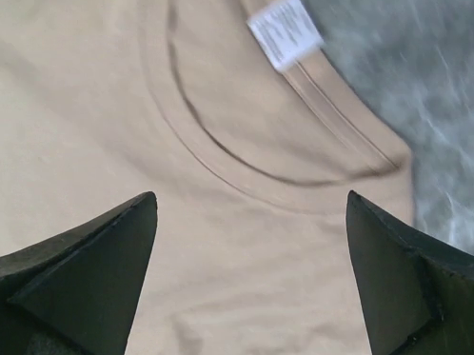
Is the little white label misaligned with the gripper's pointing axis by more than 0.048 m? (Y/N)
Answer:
N
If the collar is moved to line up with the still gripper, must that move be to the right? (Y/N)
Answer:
Y
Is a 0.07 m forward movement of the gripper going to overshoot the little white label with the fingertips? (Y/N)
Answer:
N
